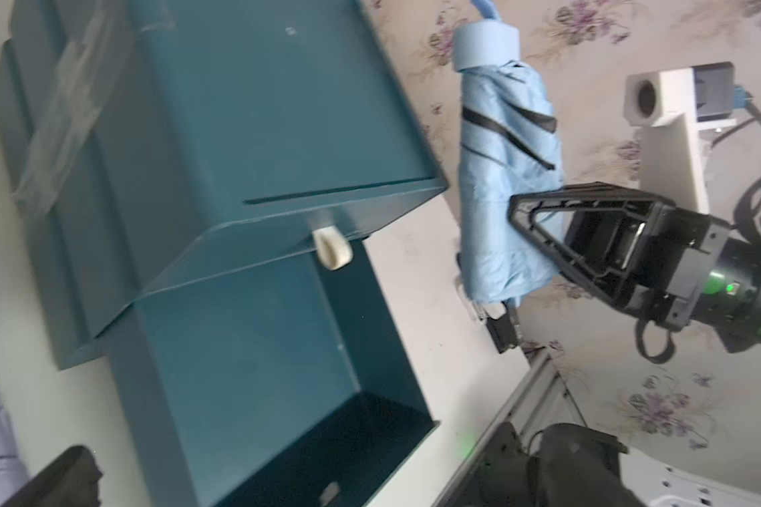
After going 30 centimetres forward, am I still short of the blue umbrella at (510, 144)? nope
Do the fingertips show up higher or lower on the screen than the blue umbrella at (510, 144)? lower
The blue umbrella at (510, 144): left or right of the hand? right
